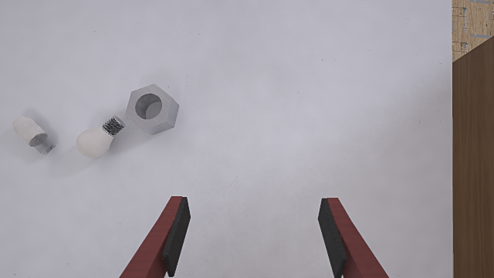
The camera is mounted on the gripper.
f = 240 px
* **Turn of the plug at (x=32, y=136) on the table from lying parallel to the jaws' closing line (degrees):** 39 deg
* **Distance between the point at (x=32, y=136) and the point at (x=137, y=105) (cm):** 10.2 centimetres
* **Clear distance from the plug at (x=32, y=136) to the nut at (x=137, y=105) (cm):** 7.7 centimetres
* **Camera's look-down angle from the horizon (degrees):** 78 deg
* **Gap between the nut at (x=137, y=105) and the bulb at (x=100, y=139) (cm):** 0.8 centimetres
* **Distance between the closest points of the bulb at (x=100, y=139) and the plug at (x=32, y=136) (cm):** 3.1 centimetres
